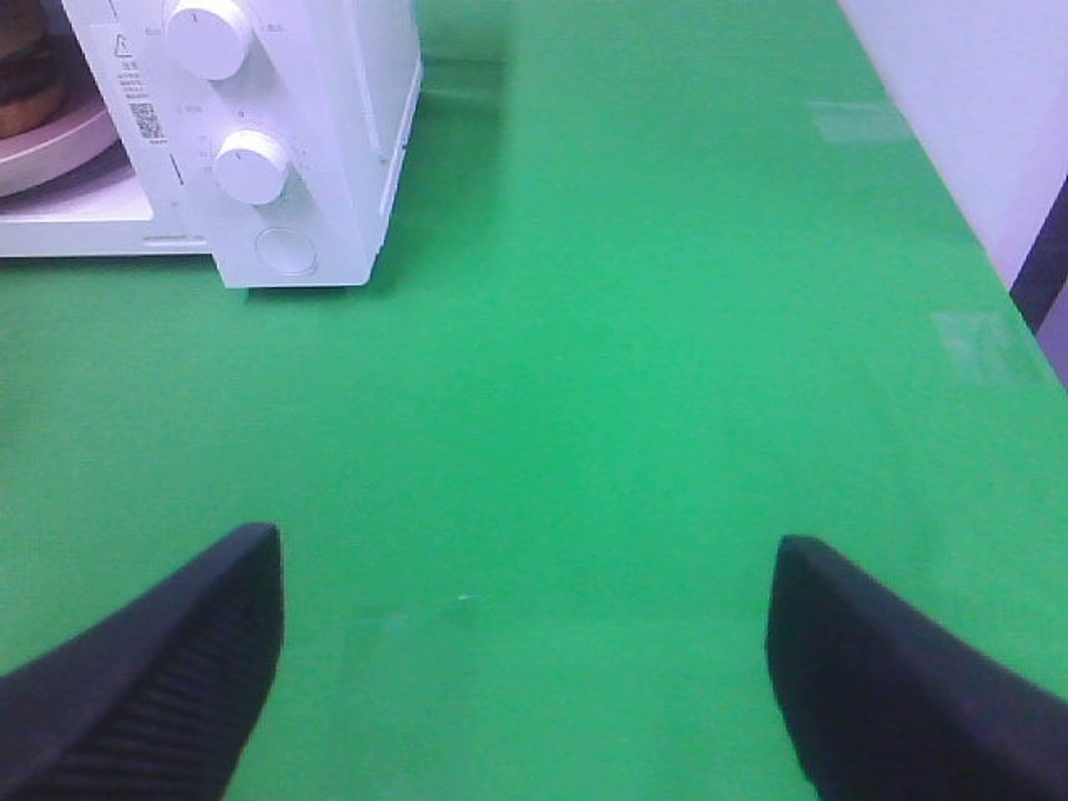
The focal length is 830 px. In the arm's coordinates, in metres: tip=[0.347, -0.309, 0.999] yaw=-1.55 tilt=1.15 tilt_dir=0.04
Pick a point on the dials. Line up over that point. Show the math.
Dials: at (252, 164)
Spot straight below the gripper: below the image
Offset right in the image ≈ -0.147 m
Offset up in the image ≈ 0.325 m
Image right, in the arm's axes = (cos(yaw), sin(yaw)) = (cos(-1.55), sin(-1.55)) = (0.021, -1.000)
Image up, in the arm's axes = (-sin(yaw), cos(yaw)) = (1.000, 0.021)
Move = offset right · image right + offset up · image up = -0.147 · (0.021, -1.000) + 0.325 · (1.000, 0.021) = (0.322, 0.154) m
Target = tip + move = (0.347, -0.309) + (0.322, 0.154) = (0.669, -0.155) m
Distance to move = √(0.322² + 0.154²) = 0.357 m
Already lined up (within 0.02 m)? 0.357 ≥ 0.02, so no
